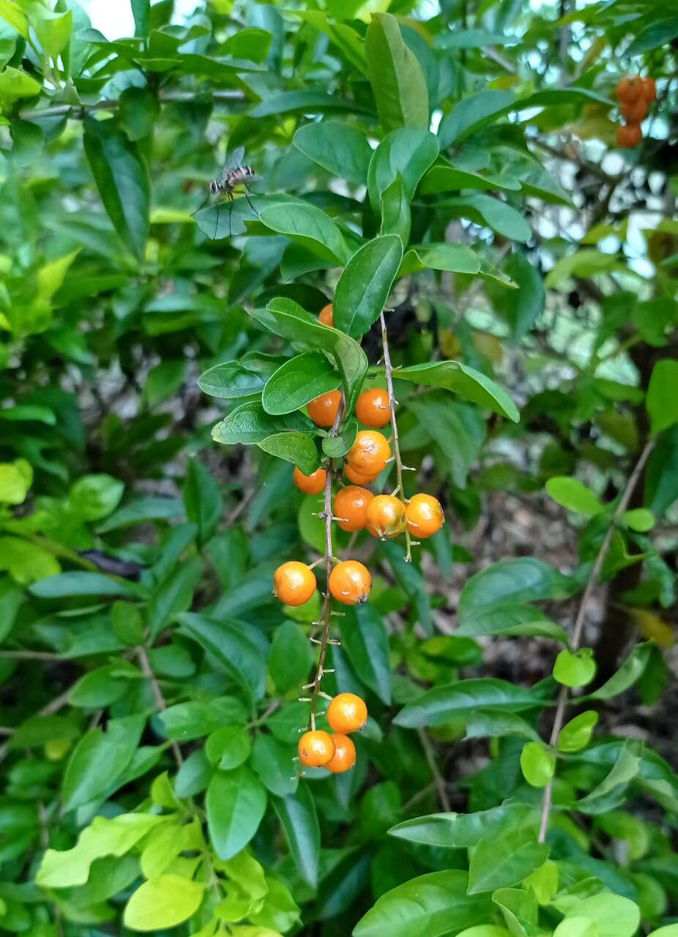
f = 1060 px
Q1. will need to grip the fly, how wide is it
Give it in mm. Answer in a sentence.
A1. I'd put it at 14 mm.

Q2. How far away does the leaf stem at (581, 621) sit from the point where this was shot, in mm? Tell me briefly.
A2. 297 mm or so.

Q3. how long is the cluster of orange berries at (337, 739)
Give it in mm. Tell me briefly.
A3. Approximately 18 mm.

